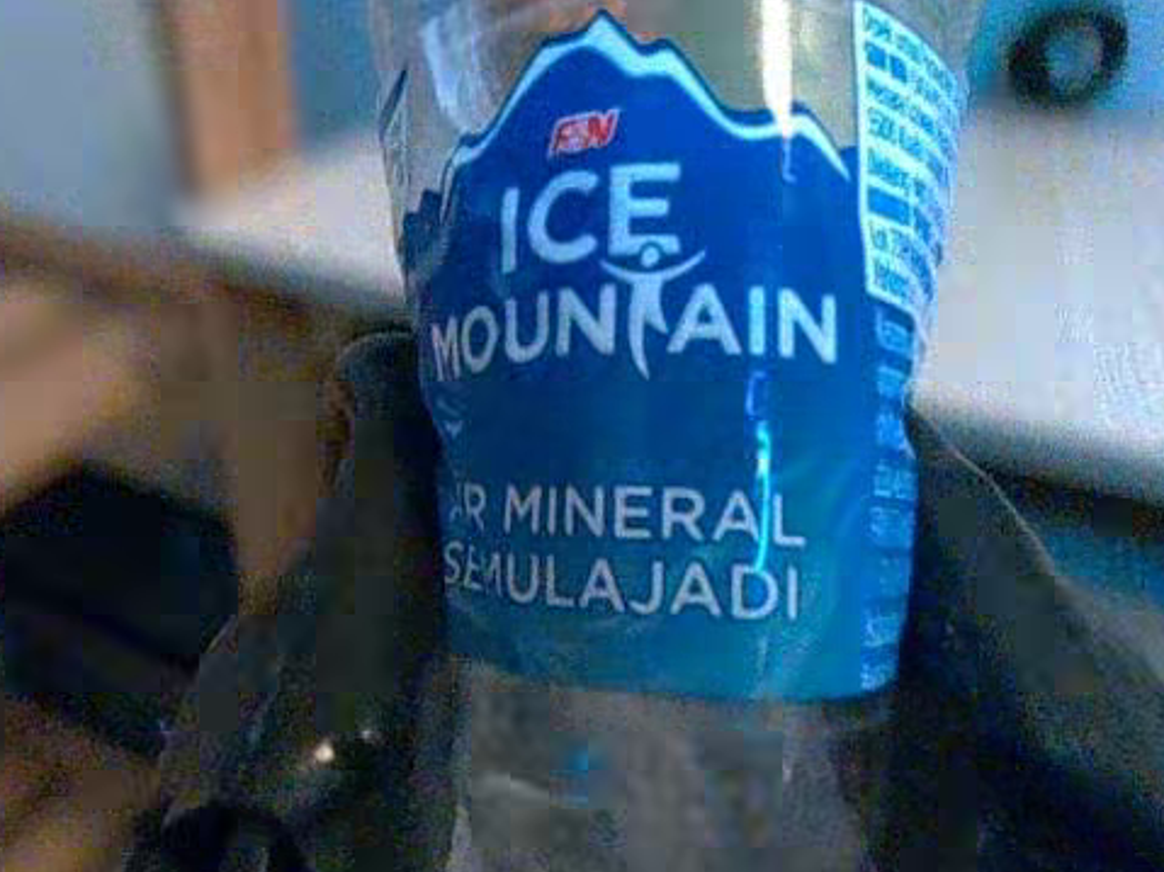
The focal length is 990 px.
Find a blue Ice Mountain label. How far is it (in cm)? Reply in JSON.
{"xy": [664, 343], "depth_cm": 5.8}
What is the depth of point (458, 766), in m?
0.07
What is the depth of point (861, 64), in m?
0.06
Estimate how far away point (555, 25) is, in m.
0.07
